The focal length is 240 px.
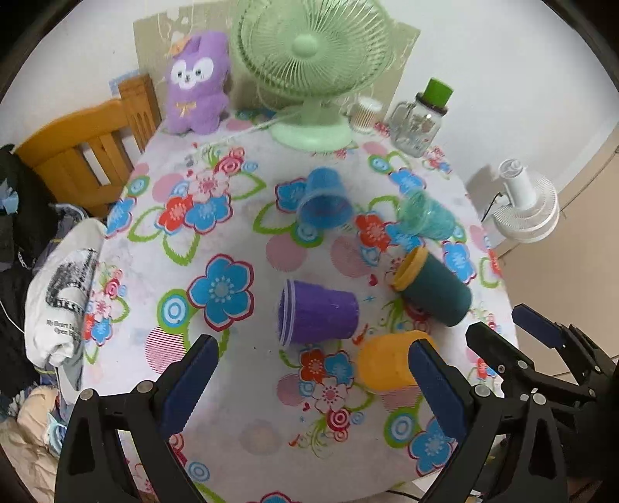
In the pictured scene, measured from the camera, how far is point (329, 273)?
306 mm

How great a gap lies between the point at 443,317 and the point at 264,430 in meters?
0.26

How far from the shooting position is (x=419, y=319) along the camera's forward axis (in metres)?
0.30

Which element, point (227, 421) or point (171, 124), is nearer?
point (227, 421)

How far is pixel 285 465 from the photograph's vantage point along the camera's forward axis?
0.656 feet

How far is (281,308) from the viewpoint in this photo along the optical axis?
0.27m

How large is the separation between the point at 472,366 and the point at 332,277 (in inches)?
10.11

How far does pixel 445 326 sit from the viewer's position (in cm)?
29.9

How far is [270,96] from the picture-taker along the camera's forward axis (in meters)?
0.43

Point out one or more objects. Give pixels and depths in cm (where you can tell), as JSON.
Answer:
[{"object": "green desk fan", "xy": [313, 73], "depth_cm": 23.4}, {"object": "purple plush toy", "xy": [195, 84], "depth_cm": 29.7}, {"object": "clear teal cup", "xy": [425, 216]}, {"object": "blue cup", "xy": [323, 202], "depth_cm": 33.8}, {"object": "purple cup", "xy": [317, 311], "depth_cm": 21.8}, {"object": "flowered tablecloth", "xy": [240, 240], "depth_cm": 30.7}]

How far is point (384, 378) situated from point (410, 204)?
10.27 inches

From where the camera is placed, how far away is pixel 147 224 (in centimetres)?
29.4

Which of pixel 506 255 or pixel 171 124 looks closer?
pixel 171 124

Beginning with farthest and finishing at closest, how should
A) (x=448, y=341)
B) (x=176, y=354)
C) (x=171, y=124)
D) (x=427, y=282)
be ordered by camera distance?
1. (x=171, y=124)
2. (x=448, y=341)
3. (x=427, y=282)
4. (x=176, y=354)

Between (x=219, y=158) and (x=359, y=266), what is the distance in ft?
1.00

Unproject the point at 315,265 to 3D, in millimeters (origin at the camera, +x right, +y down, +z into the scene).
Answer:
(5, -6, 308)

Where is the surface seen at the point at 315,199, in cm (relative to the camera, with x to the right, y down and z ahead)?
(0.5, -10.3, 33.6)

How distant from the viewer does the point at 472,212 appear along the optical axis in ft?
1.38
